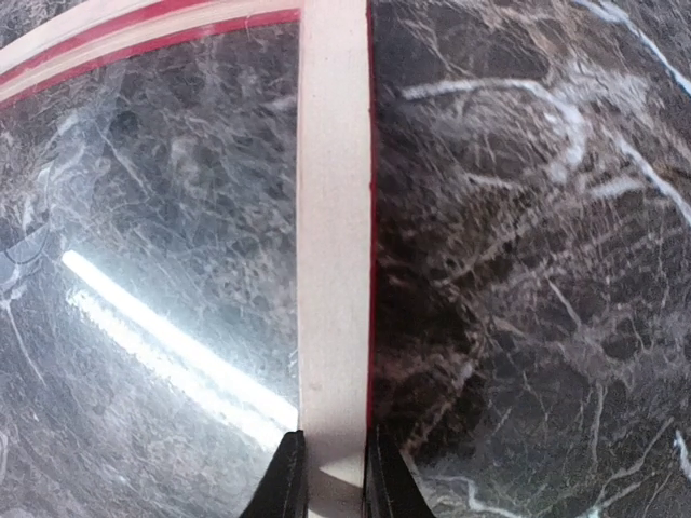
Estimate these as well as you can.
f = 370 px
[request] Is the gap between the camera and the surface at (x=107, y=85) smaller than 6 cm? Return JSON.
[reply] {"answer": false}
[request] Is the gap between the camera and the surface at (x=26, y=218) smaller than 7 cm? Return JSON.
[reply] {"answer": false}
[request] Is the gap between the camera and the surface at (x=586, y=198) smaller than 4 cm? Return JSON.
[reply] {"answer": false}
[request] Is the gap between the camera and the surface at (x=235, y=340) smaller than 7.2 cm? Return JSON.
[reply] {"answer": false}
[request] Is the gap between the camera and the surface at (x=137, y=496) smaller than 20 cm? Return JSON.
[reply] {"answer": true}
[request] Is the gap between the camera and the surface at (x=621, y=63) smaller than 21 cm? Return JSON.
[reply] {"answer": true}
